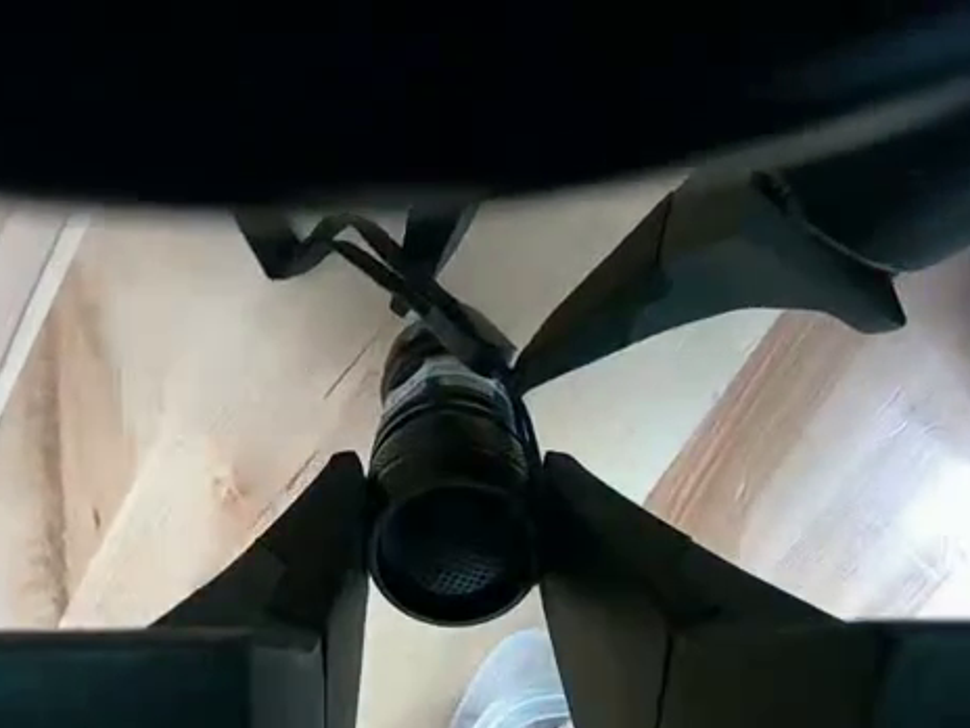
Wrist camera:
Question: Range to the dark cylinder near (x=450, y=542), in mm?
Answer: About 94 millimeters

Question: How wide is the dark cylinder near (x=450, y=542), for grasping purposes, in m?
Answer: About 0.022 meters

